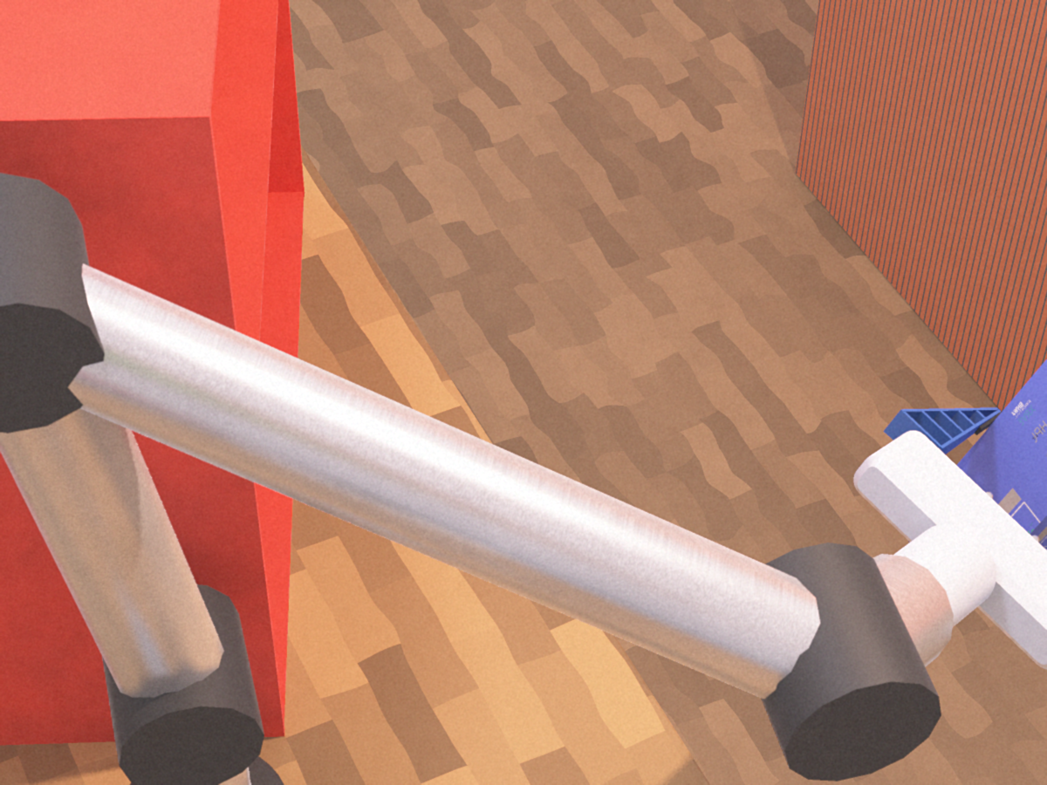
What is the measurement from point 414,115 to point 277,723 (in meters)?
1.882

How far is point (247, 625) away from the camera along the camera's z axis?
1.265 m

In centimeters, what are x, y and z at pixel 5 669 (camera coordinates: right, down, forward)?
(-30.8, 16.5, 128.5)

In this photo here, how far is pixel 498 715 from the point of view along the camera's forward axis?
1362mm

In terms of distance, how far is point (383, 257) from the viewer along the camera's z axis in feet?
9.564

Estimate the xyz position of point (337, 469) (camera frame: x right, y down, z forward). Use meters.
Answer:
(-0.082, 0.034, 0.954)

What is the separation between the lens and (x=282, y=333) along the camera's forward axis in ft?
5.194

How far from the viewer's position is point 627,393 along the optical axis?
274.8 cm

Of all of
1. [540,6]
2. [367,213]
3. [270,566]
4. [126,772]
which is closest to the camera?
[126,772]

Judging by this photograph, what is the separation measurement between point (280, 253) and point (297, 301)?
0.178 feet

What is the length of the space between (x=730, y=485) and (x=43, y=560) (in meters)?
1.526

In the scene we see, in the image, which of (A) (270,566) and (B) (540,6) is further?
(B) (540,6)

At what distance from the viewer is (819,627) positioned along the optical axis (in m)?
1.007

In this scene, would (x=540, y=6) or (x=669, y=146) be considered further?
(x=540, y=6)

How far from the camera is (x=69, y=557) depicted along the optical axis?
1044 millimetres

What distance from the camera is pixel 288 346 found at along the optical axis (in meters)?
1.574

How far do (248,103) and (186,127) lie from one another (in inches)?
15.53

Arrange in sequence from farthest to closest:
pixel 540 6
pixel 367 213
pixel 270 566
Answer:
pixel 540 6 > pixel 367 213 > pixel 270 566

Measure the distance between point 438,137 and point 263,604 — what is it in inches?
74.86

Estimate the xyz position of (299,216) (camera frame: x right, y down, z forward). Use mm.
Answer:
(-173, -136, 1670)

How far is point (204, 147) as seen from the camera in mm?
998

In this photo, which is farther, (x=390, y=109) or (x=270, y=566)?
(x=390, y=109)

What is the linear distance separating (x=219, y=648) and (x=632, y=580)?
0.903 feet
